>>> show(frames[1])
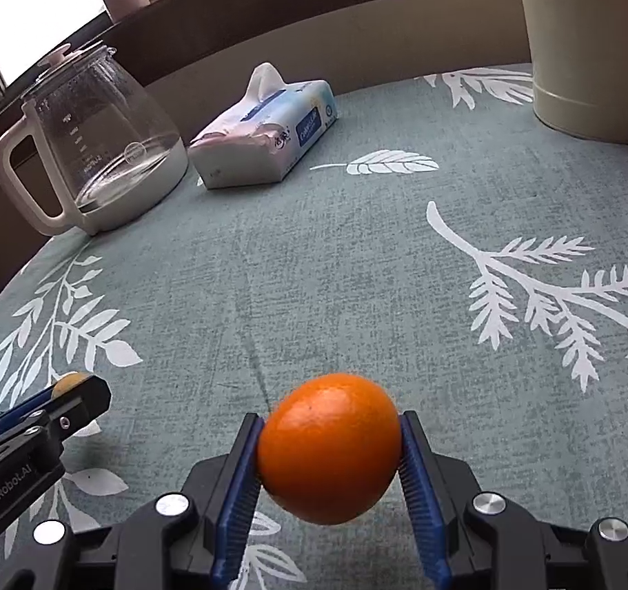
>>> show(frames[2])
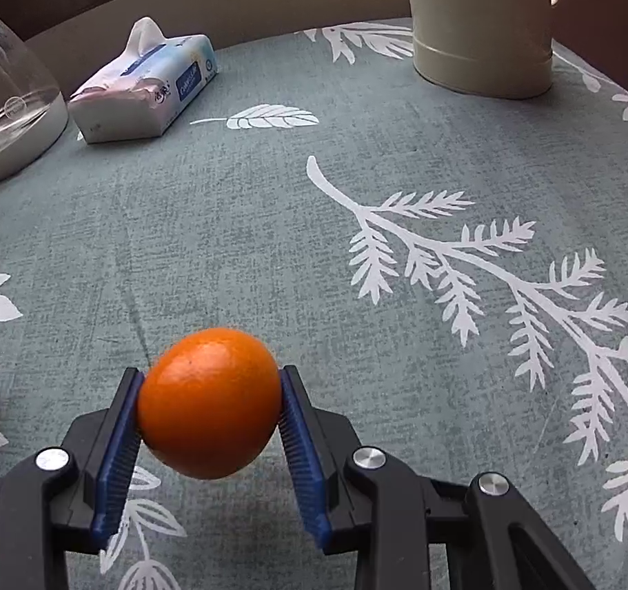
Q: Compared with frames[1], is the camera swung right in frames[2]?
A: yes
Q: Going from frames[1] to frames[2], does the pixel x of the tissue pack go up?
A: no
